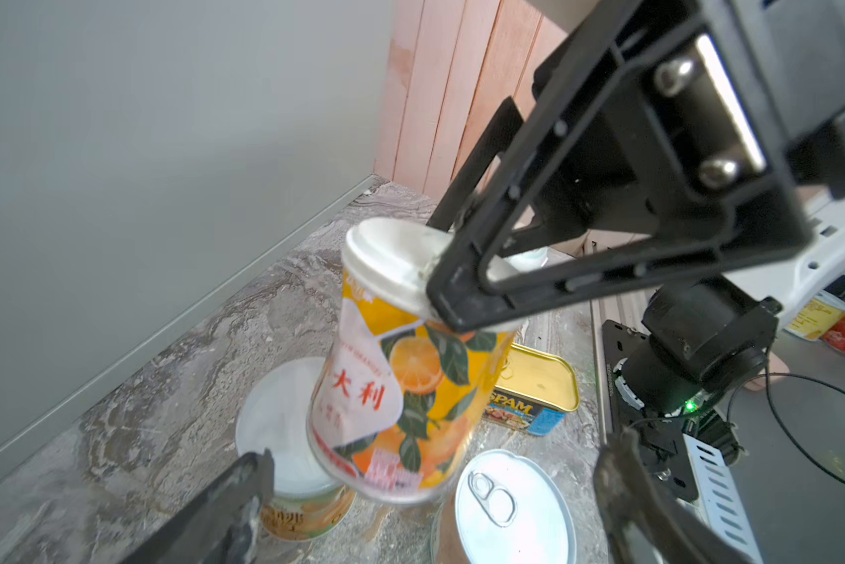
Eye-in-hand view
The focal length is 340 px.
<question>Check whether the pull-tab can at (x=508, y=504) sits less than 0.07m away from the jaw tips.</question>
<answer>No</answer>
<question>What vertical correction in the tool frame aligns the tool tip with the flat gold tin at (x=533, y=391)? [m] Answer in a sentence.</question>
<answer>The up/down move of the end effector in its own frame that lines it up with the flat gold tin at (x=533, y=391) is 0.126m down.</answer>
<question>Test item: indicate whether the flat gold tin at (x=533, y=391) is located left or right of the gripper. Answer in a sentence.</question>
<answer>Horizontally, the flat gold tin at (x=533, y=391) is offset from the gripper to the right.</answer>
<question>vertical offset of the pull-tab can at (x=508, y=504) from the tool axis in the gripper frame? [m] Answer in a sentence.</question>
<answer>The up/down offset of the pull-tab can at (x=508, y=504) from the tool axis, in the end effector's frame, is 0.125m down.</answer>
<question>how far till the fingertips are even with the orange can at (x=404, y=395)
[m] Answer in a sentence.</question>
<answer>Depth-wise, along the approach, the orange can at (x=404, y=395) lies in front of the fingers by 0.011m.</answer>
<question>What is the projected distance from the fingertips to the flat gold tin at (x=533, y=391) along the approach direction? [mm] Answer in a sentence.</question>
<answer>Counting only the direction the gripper points, the flat gold tin at (x=533, y=391) is ahead of the jaw tips by 153mm.</answer>
